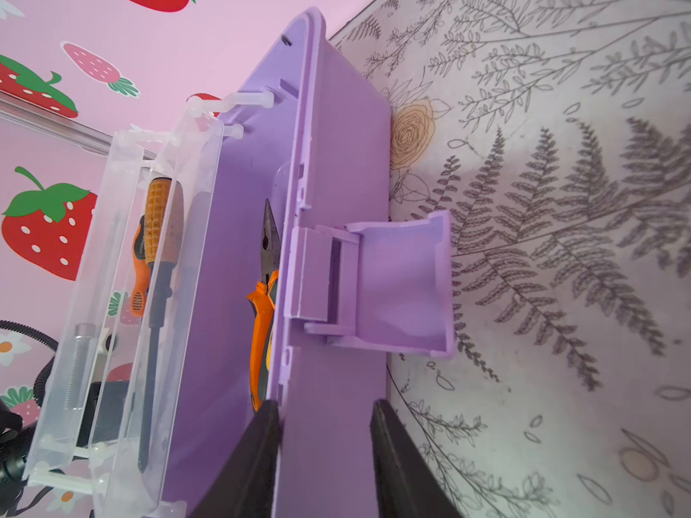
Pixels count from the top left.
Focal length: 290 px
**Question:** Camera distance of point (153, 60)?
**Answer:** 36.9 centimetres

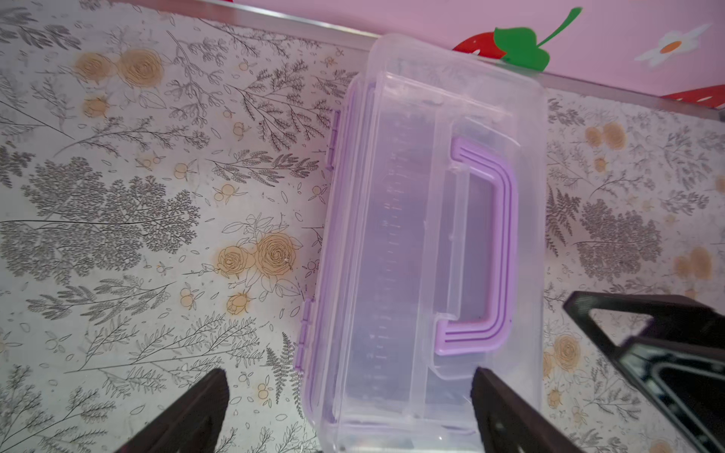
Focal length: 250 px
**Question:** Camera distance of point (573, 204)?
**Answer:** 34.5 centimetres

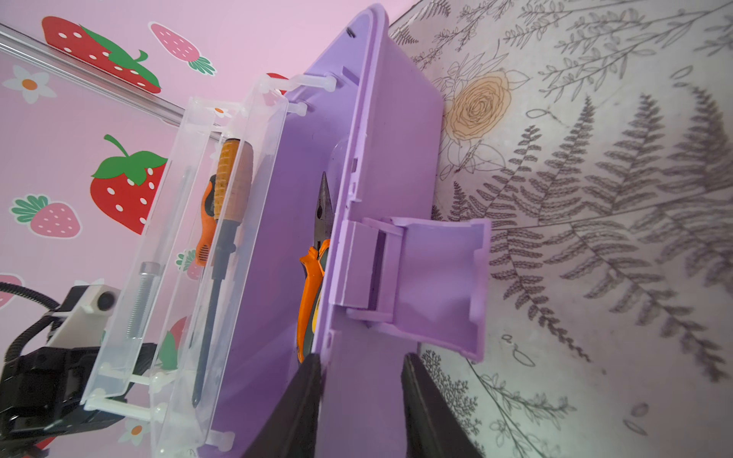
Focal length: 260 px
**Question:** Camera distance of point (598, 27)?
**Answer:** 11.8 centimetres

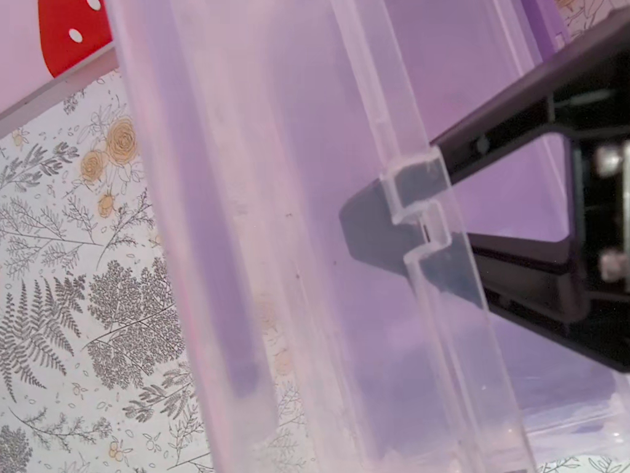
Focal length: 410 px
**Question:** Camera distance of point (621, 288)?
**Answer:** 7.7 centimetres

